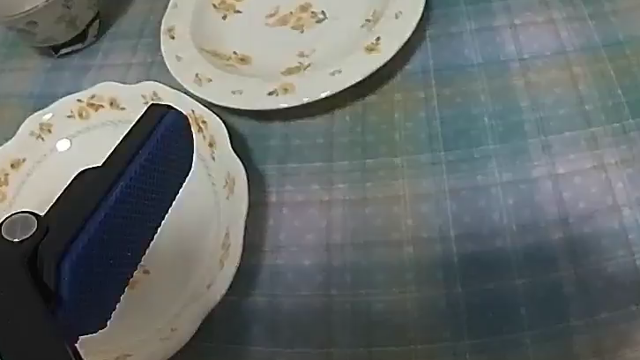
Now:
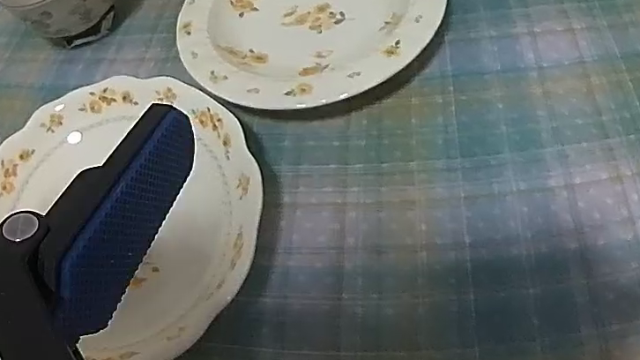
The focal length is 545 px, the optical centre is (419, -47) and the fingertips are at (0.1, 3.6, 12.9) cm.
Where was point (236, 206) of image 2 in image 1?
[223, 206]
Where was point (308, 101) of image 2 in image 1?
[291, 101]
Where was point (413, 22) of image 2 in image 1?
[394, 18]
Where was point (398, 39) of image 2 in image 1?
[378, 35]
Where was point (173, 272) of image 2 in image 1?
[165, 273]
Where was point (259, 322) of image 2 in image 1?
[251, 321]
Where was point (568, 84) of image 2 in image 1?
[550, 74]
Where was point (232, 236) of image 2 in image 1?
[220, 236]
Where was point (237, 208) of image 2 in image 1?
[224, 209]
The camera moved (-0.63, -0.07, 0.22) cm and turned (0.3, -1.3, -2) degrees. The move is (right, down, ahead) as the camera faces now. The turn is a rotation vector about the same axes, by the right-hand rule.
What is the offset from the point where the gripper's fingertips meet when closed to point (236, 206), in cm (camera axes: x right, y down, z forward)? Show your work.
In image 1: (223, 206)
Lens distortion: too large to triangulate
Depth ≈ 26.4 cm
Right of the camera ≈ -10.0 cm
Down from the camera ≈ 13.9 cm
Offset = (right, down, depth) - fingertips = (-10.0, 13.9, 26.4) - (0.1, 3.6, 12.9) = (-10.1, 10.3, 13.5) cm
Is that point where the fingertips would close? no
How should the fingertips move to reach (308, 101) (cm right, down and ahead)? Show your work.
In image 1: (291, 101)
Lens distortion: small
Without the rotation = (291, 101) rotated by (-0.3, 1.3, 2) degrees = (299, 99)
Parallax in x = 299 - 308 = -9 px, too small to triangulate
Depth ≈ 31.3 cm
Right of the camera ≈ -6.6 cm
Down from the camera ≈ 8.9 cm
Offset = (right, down, depth) - fingertips = (-6.6, 8.9, 31.3) - (0.1, 3.6, 12.9) = (-6.7, 5.3, 18.4) cm
Is that point where the fingertips would close? no
